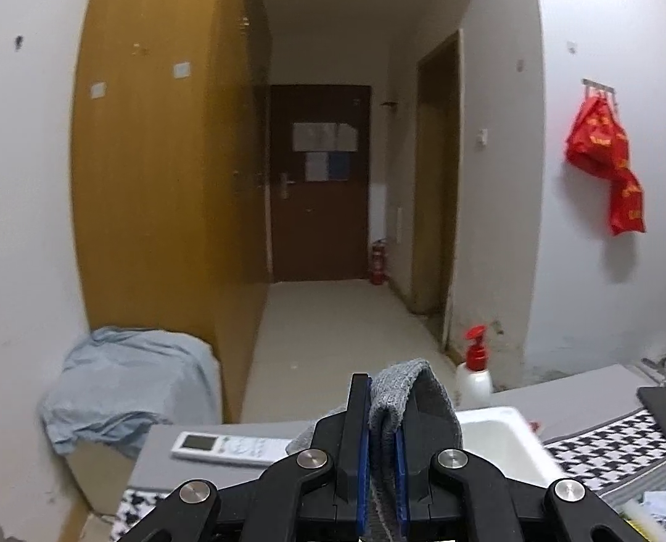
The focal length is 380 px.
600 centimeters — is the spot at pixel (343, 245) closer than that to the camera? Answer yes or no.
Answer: Yes
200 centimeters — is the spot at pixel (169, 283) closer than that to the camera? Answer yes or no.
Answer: Yes
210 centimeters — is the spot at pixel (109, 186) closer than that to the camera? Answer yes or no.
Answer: Yes
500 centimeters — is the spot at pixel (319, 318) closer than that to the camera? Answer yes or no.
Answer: Yes
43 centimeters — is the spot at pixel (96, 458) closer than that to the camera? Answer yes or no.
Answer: No
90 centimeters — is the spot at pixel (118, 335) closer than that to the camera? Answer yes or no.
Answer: No
